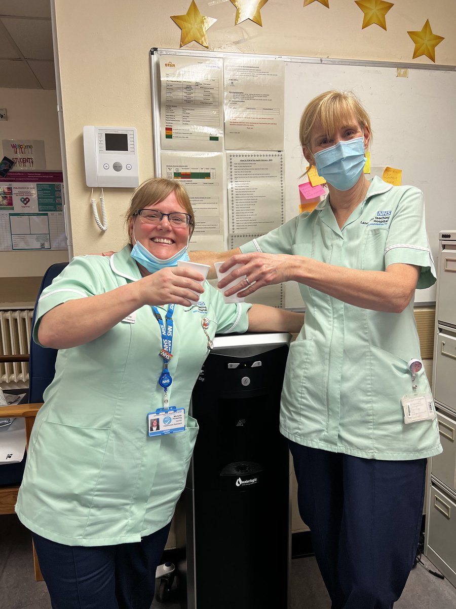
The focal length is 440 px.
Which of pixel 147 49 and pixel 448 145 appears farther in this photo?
pixel 448 145

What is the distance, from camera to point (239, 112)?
1.80 metres

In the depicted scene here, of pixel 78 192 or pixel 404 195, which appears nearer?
pixel 404 195

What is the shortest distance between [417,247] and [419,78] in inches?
47.8

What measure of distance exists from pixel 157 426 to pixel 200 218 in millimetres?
971

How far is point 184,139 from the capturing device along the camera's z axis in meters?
1.76

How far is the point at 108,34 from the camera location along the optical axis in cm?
165

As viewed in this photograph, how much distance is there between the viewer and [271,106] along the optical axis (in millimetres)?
1817

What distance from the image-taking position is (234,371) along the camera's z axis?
1.38m

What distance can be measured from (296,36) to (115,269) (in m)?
1.36

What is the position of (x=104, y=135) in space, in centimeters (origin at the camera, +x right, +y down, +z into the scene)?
(-47, -64, 167)

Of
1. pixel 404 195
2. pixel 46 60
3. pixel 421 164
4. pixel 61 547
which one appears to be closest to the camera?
pixel 61 547

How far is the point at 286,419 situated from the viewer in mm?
1358

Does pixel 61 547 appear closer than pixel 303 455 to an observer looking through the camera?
Yes

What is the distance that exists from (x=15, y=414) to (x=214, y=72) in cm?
152

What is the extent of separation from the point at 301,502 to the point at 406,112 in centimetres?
167

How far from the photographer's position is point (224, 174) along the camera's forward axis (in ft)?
5.96

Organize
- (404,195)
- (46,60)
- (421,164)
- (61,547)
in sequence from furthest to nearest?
1. (46,60)
2. (421,164)
3. (404,195)
4. (61,547)

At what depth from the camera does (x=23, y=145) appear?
12.7ft

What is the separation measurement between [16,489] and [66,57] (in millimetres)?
1735

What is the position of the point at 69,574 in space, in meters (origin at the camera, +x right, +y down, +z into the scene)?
(-0.38, 0.65, 1.05)

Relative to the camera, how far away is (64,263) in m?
1.74

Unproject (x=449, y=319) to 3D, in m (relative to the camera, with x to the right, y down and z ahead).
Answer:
(0.96, 0.07, 1.90)
